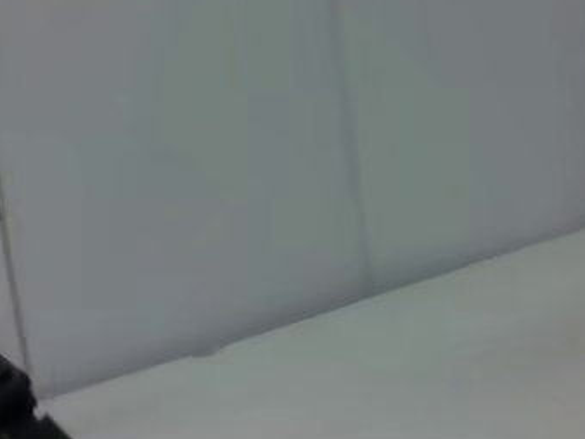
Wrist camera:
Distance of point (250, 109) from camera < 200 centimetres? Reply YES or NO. YES.
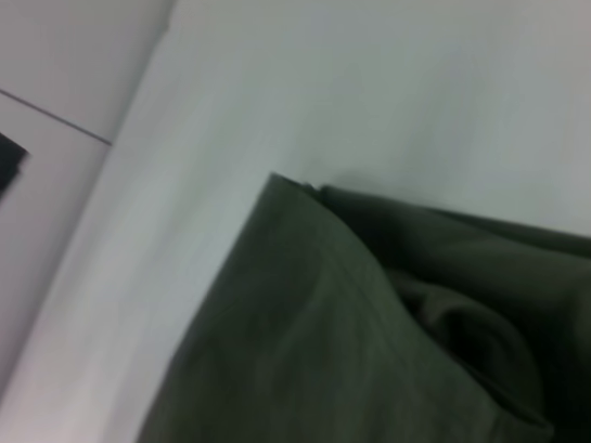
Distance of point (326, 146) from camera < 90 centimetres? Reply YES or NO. YES.
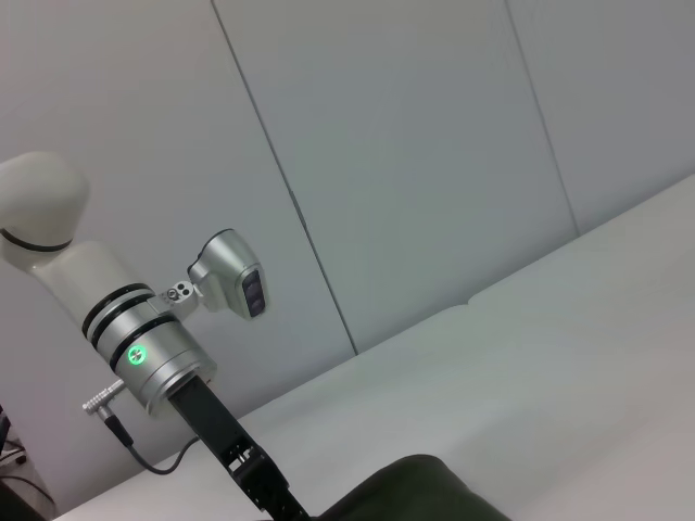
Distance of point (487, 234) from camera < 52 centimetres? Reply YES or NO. NO.
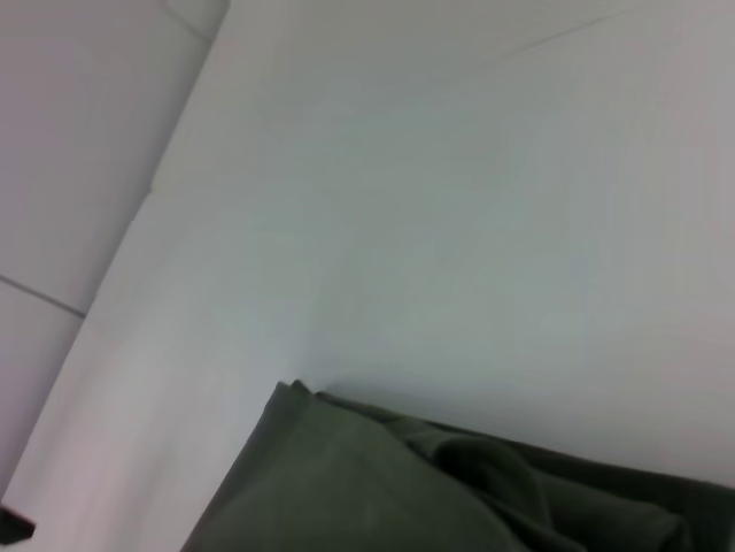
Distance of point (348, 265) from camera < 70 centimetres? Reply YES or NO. YES.
